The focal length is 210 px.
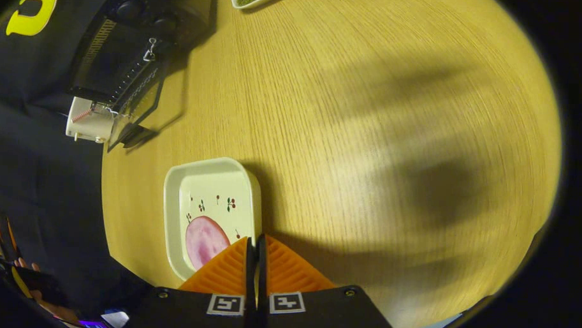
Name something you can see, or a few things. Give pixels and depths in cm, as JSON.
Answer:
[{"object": "black boxy electric oven", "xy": [134, 44], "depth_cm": 22.8}, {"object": "cream square plate", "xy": [176, 207], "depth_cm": 19.8}]

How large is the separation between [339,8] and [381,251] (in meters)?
0.251

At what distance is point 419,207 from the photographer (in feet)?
0.382

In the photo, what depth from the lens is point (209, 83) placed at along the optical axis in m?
0.225

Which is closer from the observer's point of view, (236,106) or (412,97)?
(412,97)

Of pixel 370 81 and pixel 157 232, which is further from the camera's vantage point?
pixel 157 232

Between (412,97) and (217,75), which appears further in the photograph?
(217,75)

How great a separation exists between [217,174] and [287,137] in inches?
3.01

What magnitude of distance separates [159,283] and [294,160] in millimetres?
343

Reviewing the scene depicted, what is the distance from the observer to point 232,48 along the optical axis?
0.214 m

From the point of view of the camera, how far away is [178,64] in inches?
10.90

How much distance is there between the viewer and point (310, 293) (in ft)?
0.233

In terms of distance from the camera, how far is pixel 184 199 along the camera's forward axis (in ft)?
0.654

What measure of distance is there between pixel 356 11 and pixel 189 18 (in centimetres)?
22.5

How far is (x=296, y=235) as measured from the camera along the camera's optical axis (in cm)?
15.4

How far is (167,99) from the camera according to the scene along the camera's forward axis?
273 millimetres

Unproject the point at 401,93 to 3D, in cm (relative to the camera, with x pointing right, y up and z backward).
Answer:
(8.5, 5.6, -12.8)

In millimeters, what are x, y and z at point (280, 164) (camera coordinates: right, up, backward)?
(-9, 0, -168)
